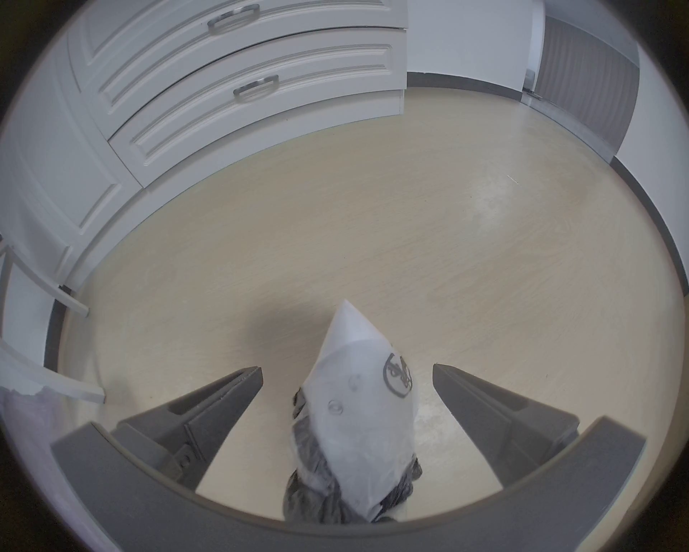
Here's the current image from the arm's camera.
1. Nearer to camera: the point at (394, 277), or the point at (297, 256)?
The point at (394, 277)
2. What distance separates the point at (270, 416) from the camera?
~14.0 centimetres
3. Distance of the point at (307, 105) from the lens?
~36.5 centimetres
